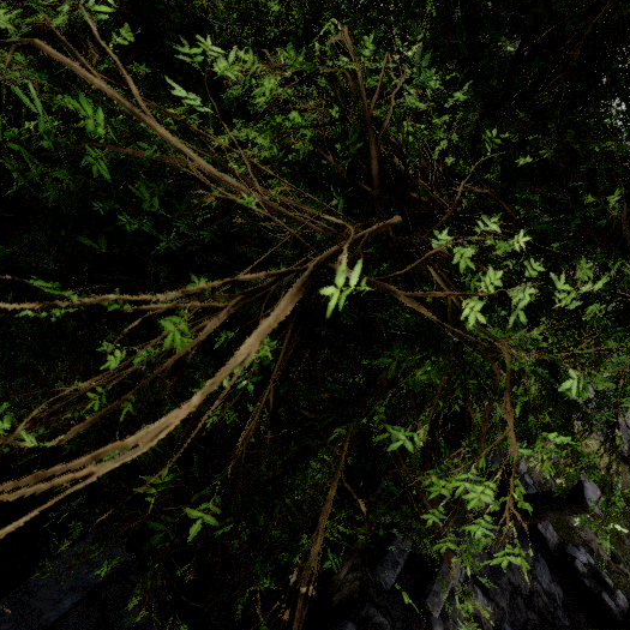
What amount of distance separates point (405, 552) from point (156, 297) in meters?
4.26

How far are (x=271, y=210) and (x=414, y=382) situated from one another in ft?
2.29

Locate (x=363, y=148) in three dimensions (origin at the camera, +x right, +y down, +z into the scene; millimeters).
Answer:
(251, -872, 1969)

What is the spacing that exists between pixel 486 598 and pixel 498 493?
9.38ft

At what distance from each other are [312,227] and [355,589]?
402cm

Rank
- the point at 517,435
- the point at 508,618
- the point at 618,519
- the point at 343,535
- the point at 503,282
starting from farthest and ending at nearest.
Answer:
the point at 618,519 → the point at 508,618 → the point at 517,435 → the point at 343,535 → the point at 503,282

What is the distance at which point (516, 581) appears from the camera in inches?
410

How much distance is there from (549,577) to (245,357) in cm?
1437

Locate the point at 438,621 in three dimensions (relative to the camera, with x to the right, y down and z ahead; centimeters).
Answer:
(267, 658, 849)

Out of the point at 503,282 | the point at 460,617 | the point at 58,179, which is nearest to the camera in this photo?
the point at 503,282

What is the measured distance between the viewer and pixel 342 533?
5.42 metres

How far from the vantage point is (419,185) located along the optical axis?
2.88 meters

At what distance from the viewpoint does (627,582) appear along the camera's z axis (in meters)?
15.3

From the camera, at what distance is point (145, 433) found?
0.53 meters

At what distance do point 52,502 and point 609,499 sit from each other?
3069mm

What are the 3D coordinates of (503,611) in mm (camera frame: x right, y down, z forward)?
(4683, 7335, 9753)

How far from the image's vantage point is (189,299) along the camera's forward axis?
0.78 m

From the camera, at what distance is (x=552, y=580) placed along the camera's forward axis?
1106 centimetres

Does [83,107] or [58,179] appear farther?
[58,179]

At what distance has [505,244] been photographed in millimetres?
942

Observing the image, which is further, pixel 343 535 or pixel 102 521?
pixel 343 535

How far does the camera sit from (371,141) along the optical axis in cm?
166
